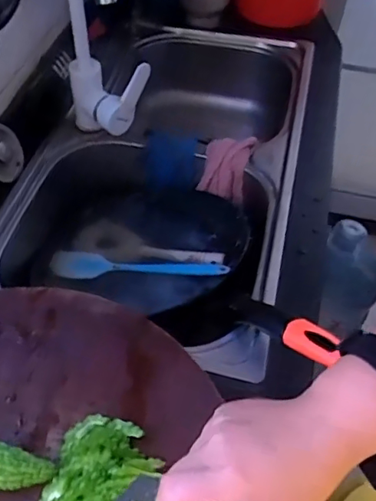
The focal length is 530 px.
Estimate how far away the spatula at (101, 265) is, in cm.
78.4
